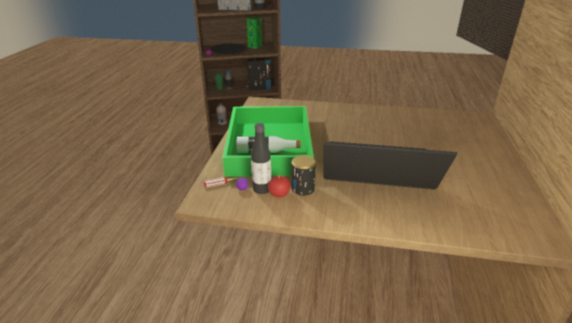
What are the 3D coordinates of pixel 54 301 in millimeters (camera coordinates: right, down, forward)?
(-1172, 711, 2007)

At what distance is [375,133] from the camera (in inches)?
63.09

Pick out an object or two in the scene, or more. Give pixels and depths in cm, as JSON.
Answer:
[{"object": "bottle", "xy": [260, 161], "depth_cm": 120.1}, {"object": "can", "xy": [303, 175], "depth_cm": 121.1}, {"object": "laptop", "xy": [386, 164], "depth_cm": 119.0}]

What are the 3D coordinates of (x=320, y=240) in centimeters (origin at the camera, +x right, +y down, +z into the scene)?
(20.3, 47.0, 238.0)

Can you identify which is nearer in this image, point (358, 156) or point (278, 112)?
point (358, 156)

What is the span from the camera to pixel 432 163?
1147 millimetres

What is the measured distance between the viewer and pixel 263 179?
123.7cm

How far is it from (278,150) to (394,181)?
419mm

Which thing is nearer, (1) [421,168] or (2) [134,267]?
(1) [421,168]

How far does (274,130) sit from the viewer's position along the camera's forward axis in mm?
1624

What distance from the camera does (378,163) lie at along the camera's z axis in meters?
1.19

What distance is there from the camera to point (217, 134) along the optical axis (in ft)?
9.53

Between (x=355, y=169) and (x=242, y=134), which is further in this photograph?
(x=242, y=134)

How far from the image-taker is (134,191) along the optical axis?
2788 mm

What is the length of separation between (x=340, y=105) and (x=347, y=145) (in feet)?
2.42

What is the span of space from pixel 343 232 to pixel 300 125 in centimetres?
64.5

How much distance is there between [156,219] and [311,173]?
1.63m

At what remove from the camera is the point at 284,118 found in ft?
5.48
